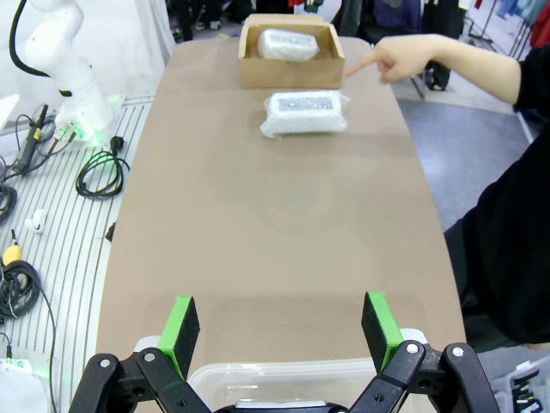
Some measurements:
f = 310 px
Prompt: How much more distant than the spot at pixel column 320, row 205 is the cardboard box at column 289, row 70 (m)?
Response: 0.122

Prompt: From the viewpoint of this shot, is the bubble-wrapped clock at column 304, row 112 under 0.31 m away? Yes or no?
Response: No

Prompt: Based on this photo, what's the distance between the bubble-wrapped clock at column 304, row 112 and the cardboard box at column 289, row 70 (m)?
Response: 0.154

Prompt: The spot at pixel column 161, row 138 and the spot at pixel column 473, row 90: which is further from the camera?
Response: spot at pixel column 473, row 90

Prompt: Find the real distance, not the image one, between the spot at pixel column 473, row 90 and the spot at pixel column 389, row 33. I need it in m.
Response: 1.040

Prompt: Which one's further back, the spot at pixel column 406, row 188 or the spot at pixel column 356, row 283?
Response: spot at pixel column 406, row 188

